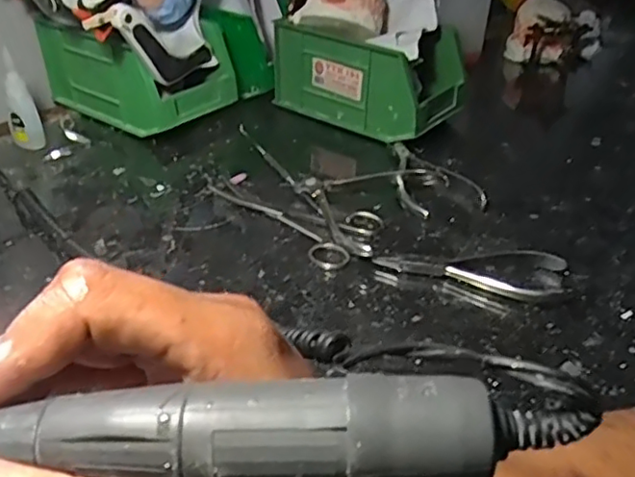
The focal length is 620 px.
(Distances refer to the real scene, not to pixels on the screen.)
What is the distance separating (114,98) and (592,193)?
429 millimetres

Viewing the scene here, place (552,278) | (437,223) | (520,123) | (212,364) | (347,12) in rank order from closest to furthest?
(212,364), (552,278), (437,223), (347,12), (520,123)

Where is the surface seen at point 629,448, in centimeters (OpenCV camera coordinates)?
(11.2, 7.5, 22.4)

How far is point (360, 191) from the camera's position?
50.0 centimetres

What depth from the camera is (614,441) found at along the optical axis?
0.739 ft

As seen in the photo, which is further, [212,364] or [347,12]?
[347,12]

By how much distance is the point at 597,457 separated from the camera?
0.715 ft

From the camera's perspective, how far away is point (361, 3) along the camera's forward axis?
1.852 ft

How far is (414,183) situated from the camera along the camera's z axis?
49.1 cm

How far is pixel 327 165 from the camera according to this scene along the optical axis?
0.651 m

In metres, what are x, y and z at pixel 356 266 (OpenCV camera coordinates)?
(0.026, 0.019, 0.423)

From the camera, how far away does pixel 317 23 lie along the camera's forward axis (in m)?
0.579

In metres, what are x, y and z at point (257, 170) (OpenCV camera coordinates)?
(-0.050, -0.057, 0.523)

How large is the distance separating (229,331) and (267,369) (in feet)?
0.050

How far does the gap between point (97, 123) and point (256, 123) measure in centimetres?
15.3

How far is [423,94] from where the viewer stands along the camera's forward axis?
629mm

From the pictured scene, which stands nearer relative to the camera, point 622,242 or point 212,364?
point 212,364

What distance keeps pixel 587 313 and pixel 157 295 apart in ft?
1.017

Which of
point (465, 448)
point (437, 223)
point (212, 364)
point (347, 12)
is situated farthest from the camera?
point (347, 12)

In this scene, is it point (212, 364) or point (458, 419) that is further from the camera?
point (212, 364)

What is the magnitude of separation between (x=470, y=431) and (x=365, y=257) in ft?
0.923

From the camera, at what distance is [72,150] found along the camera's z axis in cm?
55.3

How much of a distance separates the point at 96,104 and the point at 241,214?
9.11 inches
